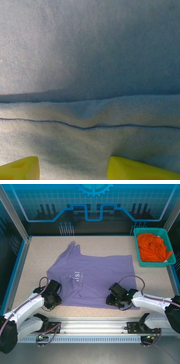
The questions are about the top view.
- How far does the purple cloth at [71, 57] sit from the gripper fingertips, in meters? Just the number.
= 0.055
